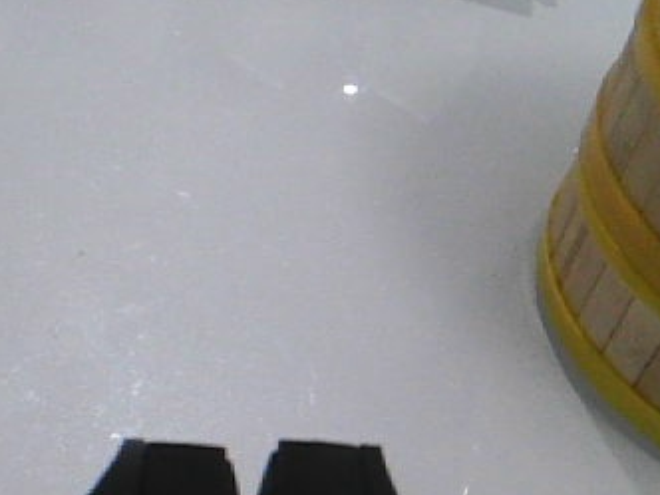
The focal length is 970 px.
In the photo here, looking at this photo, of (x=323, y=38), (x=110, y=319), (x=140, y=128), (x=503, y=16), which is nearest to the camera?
(x=110, y=319)

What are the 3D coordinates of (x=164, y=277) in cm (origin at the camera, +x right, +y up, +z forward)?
(-7.1, -1.3, 41.5)

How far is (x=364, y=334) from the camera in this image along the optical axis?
409mm

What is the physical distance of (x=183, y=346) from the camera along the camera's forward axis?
0.390m

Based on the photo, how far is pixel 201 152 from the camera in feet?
1.559

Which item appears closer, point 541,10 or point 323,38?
point 323,38

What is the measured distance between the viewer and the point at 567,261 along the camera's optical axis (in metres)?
0.414

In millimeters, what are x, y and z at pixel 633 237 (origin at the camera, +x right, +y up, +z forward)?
(109, 3, 367)

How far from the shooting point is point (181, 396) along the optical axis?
373 millimetres

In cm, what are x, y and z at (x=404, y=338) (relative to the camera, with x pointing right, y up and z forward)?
(3.1, -3.8, 41.0)

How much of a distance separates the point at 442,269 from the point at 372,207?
0.047 m

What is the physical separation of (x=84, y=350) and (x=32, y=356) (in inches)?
0.80

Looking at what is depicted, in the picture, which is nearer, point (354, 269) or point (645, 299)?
point (645, 299)

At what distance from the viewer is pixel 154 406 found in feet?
1.205

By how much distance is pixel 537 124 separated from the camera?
0.527m

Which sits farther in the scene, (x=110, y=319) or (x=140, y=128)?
(x=140, y=128)

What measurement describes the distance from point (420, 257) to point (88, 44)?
220mm

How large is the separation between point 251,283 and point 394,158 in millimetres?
115

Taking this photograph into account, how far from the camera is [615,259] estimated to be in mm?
376

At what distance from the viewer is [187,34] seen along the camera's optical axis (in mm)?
543

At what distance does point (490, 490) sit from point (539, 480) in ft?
0.067

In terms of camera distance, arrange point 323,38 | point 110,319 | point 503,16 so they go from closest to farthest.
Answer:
point 110,319
point 323,38
point 503,16

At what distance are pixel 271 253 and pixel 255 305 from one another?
3.2 cm
